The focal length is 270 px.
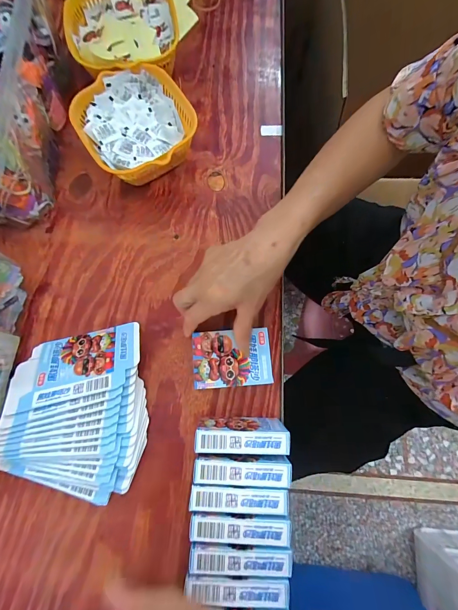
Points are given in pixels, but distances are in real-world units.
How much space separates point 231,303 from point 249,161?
0.239 metres

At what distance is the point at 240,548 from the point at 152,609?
0.087 m

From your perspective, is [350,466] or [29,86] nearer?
[29,86]

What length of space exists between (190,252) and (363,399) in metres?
0.389

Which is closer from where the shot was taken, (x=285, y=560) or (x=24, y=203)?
(x=285, y=560)

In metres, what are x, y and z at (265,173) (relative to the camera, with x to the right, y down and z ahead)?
(0.052, -0.190, 0.396)

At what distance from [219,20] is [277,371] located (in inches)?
21.76

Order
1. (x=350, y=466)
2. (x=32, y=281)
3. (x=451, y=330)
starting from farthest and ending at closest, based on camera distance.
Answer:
(x=350, y=466)
(x=32, y=281)
(x=451, y=330)

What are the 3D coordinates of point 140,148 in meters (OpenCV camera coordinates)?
(-0.116, -0.207, 0.362)

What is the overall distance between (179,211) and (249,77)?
25.5 cm

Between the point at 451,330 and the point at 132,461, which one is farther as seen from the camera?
the point at 132,461

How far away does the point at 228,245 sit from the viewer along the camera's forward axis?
0.300m

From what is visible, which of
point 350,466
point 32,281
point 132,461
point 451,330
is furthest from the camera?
point 350,466

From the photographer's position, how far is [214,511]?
0.255 m

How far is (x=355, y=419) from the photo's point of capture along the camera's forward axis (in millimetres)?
472

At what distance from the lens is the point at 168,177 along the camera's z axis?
0.386 m

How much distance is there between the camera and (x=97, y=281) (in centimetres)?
36.5

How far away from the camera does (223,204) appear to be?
38.3cm

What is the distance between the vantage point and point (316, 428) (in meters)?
0.485

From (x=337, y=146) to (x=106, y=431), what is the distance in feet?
1.295

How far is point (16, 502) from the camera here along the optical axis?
311 millimetres

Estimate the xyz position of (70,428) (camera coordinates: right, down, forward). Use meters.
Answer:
(-0.169, 0.133, 0.294)

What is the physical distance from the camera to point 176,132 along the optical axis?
0.378m
